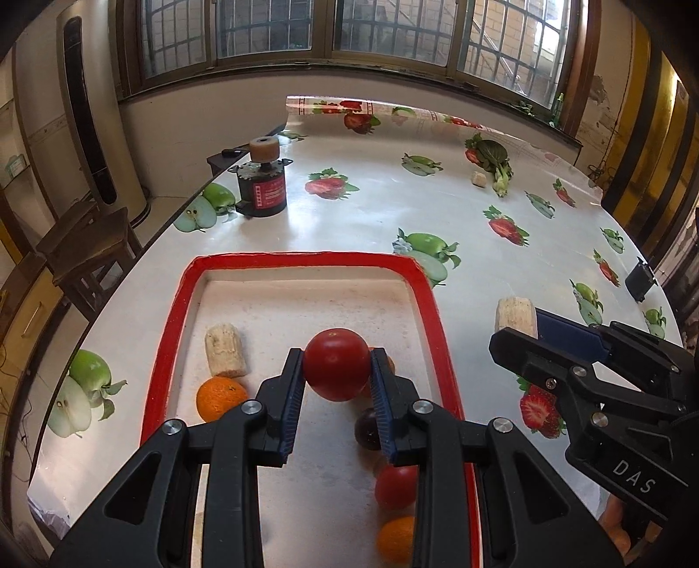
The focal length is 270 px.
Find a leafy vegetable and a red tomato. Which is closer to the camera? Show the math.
Leafy vegetable: at (491, 152), depth: about 45.7 cm
Red tomato: at (336, 358), depth: about 10.6 cm
Depths: 10.6 < 45.7
Closer to the camera: red tomato
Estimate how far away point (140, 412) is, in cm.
15.2
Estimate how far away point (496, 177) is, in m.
0.415
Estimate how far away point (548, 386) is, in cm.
7.8
